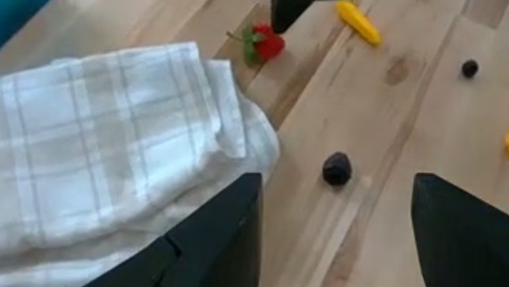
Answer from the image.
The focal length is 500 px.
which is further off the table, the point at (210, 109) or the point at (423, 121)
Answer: The point at (210, 109).
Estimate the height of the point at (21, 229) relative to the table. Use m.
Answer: 0.03 m.
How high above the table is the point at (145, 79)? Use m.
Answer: 0.03 m.
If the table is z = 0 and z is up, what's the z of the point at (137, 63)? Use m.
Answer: 0.03 m.
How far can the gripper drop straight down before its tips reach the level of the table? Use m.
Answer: 0.26 m.
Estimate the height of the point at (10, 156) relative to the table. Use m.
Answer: 0.03 m.
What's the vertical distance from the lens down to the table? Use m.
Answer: 0.37 m.
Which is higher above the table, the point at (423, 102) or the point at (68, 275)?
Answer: The point at (68, 275).
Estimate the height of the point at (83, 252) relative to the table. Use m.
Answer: 0.02 m.
